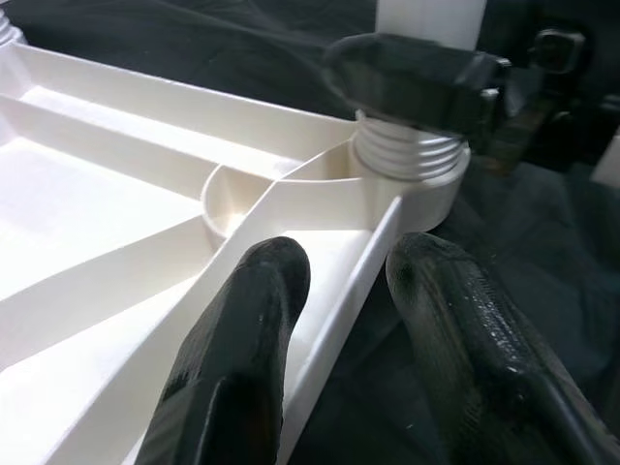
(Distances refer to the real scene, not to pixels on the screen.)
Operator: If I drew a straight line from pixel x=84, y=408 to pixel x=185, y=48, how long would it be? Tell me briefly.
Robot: 29.2 centimeters or so.
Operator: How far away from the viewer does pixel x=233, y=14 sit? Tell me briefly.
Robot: Roughly 36.3 centimeters.
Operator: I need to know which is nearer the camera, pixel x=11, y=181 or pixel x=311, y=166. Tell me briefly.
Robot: Looks like pixel x=311, y=166.
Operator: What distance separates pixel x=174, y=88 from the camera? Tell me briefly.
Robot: About 24.1 centimeters.
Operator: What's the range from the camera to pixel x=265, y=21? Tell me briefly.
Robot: Approximately 34.5 centimeters.
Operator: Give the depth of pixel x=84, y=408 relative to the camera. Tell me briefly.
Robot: Roughly 10.9 centimeters from the viewpoint.
